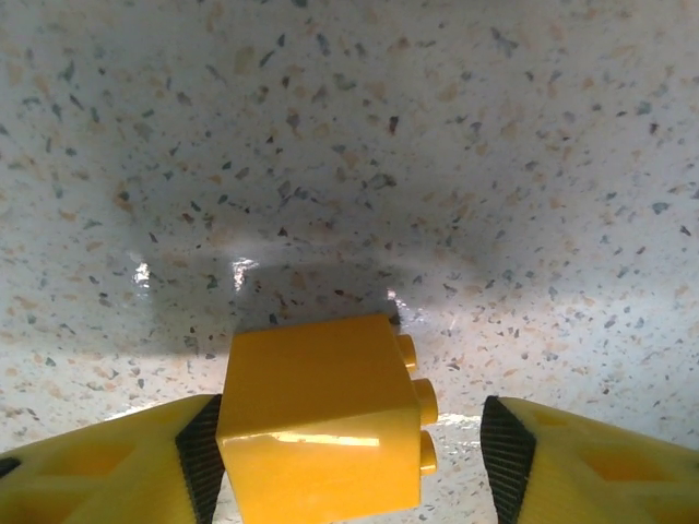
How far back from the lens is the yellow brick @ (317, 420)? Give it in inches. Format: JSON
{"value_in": 3.1}
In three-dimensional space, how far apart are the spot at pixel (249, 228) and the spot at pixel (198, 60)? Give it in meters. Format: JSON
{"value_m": 0.034}
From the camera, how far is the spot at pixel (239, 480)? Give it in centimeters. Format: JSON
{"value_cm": 8.2}
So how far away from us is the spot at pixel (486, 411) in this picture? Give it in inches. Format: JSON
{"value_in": 3.5}
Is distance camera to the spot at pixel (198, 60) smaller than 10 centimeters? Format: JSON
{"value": true}
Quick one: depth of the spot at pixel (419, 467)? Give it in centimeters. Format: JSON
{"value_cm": 8.7}
